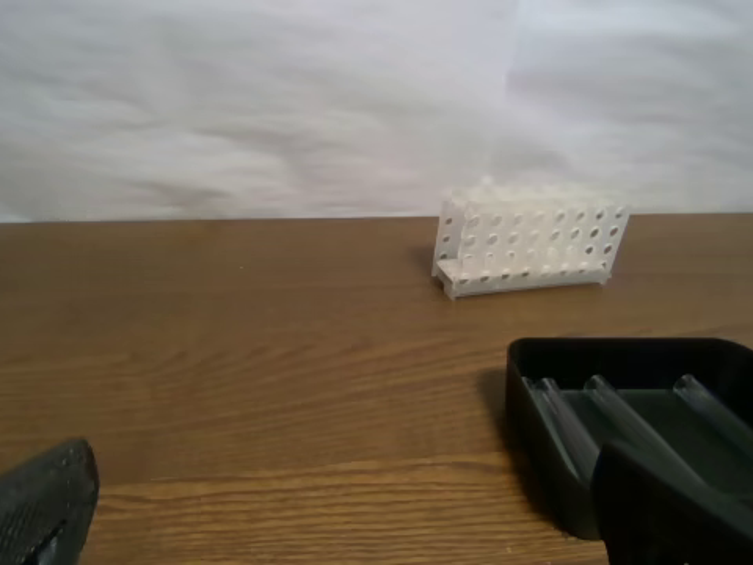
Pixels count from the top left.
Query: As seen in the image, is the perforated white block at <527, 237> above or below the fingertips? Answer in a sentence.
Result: In the image, the perforated white block at <527, 237> is above the fingertips.
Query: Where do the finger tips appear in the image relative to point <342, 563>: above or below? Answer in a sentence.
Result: In the image, the finger tips are above point <342, 563>.
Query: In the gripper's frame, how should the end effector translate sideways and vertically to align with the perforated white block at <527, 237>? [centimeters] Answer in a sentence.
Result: It's 16.4 centimeters to the right and 9.7 centimeters down in the gripper's frame.
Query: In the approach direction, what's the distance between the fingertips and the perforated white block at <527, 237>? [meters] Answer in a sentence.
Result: Ignoring sideways offset, the perforated white block at <527, 237> is ahead of the fingertips along the gripper's axis by 0.378 meters.
